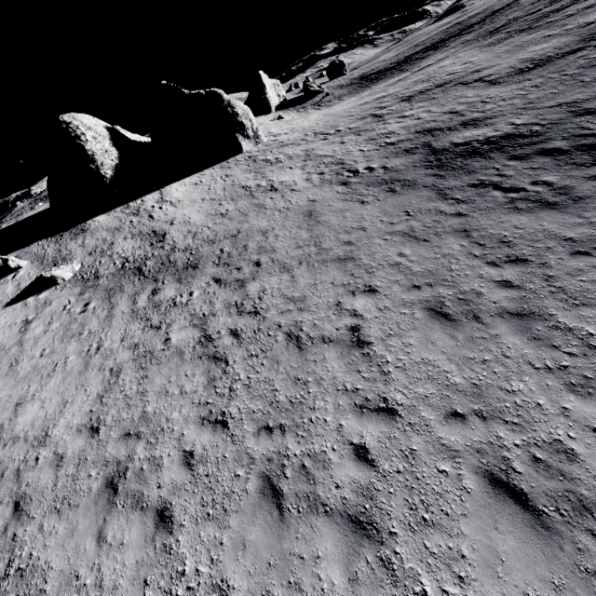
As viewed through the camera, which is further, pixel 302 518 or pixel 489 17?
pixel 489 17

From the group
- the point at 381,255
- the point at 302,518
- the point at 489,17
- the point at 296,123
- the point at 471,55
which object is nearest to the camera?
the point at 302,518

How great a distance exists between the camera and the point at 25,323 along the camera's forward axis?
14.4 m

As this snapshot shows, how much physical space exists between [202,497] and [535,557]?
580 centimetres

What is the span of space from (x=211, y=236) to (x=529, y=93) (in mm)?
19750

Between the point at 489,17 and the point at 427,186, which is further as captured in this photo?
the point at 489,17

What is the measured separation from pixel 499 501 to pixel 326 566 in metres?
2.97

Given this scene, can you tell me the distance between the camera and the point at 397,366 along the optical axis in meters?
7.20

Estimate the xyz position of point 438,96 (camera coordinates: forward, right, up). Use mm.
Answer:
(23234, 10927, 15720)

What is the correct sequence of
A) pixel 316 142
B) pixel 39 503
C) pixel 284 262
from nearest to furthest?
pixel 39 503 < pixel 284 262 < pixel 316 142

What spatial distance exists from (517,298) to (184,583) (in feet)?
30.5

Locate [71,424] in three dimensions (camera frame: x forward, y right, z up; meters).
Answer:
(9.08, -6.91, -3.84)

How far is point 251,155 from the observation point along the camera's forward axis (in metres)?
28.5

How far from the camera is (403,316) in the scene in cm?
833

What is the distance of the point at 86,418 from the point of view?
9102 millimetres

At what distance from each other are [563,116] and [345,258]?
40.7 ft

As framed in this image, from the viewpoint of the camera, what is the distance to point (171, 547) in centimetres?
578

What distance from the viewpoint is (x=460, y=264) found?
357 inches

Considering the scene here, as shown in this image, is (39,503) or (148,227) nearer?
(39,503)

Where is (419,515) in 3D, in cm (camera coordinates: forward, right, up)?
(495, 202, -361)

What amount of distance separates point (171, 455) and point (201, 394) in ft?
5.52

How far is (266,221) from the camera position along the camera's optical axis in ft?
53.8

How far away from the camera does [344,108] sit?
35.7m
